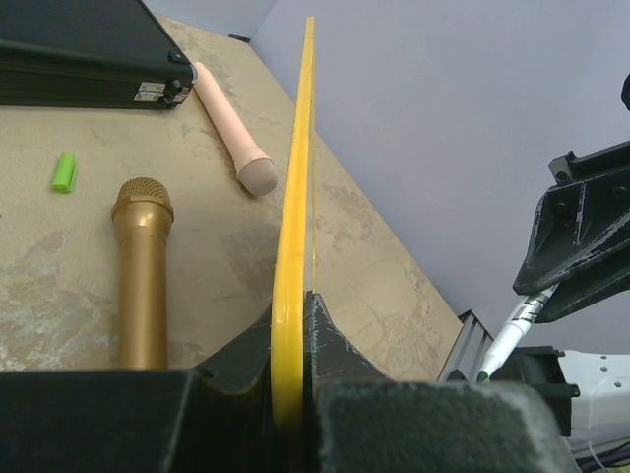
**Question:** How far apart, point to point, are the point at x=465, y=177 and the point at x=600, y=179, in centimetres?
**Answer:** About 48.5cm.

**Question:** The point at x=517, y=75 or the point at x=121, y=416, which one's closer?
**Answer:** That's the point at x=121, y=416.

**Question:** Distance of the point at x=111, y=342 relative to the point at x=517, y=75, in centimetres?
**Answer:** approx 66.8cm

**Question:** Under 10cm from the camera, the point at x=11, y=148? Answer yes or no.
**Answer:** no

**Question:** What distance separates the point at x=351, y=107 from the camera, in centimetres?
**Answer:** 75.2cm, roughly.

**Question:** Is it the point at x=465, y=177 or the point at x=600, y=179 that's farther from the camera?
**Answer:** The point at x=465, y=177 lies farther out.

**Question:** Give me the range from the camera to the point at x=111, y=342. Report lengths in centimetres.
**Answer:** Approximately 27.5cm.

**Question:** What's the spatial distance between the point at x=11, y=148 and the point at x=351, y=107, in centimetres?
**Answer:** Approximately 57.2cm.

